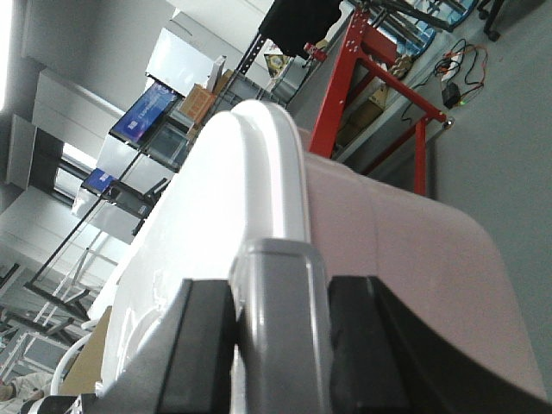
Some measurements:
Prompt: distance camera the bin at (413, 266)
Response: 17.5 cm

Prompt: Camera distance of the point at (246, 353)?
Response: 10.0 cm

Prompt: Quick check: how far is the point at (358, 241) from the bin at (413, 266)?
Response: 3.5 cm

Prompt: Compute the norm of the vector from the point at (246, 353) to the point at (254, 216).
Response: 4.7 cm

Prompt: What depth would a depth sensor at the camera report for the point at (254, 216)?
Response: 13.6 cm

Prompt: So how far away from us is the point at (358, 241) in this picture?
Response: 15.5 cm

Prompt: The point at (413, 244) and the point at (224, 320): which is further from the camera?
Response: the point at (413, 244)

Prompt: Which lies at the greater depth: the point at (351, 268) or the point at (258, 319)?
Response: the point at (351, 268)

